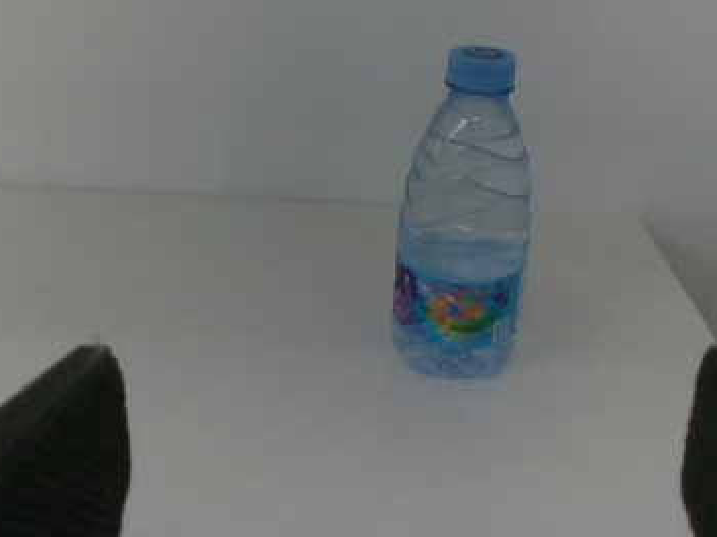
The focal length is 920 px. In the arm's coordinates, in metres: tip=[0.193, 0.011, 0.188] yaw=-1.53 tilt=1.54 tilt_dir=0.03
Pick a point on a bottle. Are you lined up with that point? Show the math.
Bottle: at (463, 230)
Spot straight below the gripper: below the picture
Offset right in the picture ≈ 0.053 m
Offset up in the picture ≈ 0.297 m
Picture right, in the arm's axes = (cos(yaw), sin(yaw)) = (cos(-1.53), sin(-1.53)) = (0.041, -0.999)
Picture up, in the arm's axes = (-sin(yaw), cos(yaw)) = (0.999, 0.041)
Move = offset right * picture right + offset up * picture up = 0.053 * (0.041, -0.999) + 0.297 * (0.999, 0.041) = (0.299, -0.041) m
Goal = tip + move = (0.193, 0.011) + (0.299, -0.041) = (0.492, -0.030) m
Distance to move = sqrt(0.299^2 + (-0.041)^2) = 0.302 m
Lined up (within 0.02 m)? 0.302 >= 0.02, so no
